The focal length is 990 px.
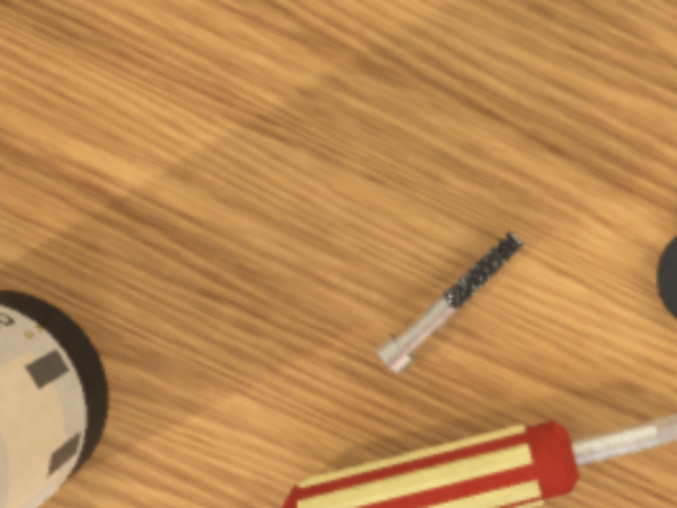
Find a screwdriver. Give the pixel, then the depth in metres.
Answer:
(455, 483), 0.232 metres

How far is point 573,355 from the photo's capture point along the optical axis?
0.794 ft

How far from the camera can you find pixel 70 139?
25.2cm

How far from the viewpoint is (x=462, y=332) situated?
0.245 metres

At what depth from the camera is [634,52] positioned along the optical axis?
0.230 metres

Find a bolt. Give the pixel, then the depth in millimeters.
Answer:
(444, 306), 237 millimeters

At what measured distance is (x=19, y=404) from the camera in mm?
216
